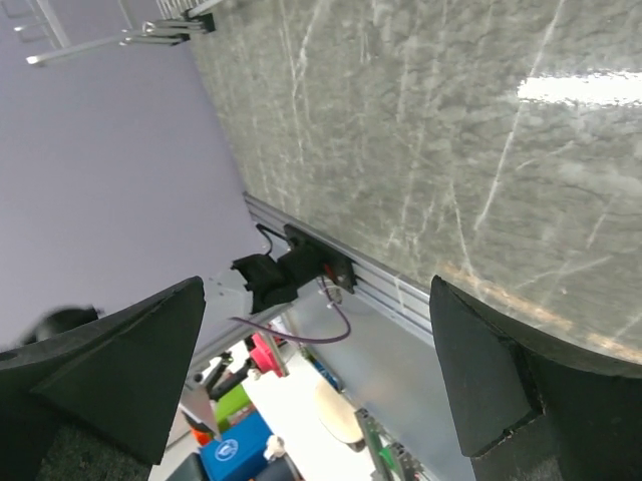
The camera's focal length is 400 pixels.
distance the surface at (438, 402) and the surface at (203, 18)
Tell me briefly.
Around 606 mm, point to point.
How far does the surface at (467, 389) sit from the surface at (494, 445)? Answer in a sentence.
They're about 18 mm apart.
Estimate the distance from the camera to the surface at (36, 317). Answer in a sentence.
I'd estimate 730 mm.
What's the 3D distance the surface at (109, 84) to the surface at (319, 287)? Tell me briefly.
Approximately 521 mm.
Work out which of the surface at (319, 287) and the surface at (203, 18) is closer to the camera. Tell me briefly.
The surface at (203, 18), I think.
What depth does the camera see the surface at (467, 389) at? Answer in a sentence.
It's roughly 106 mm from the lens.
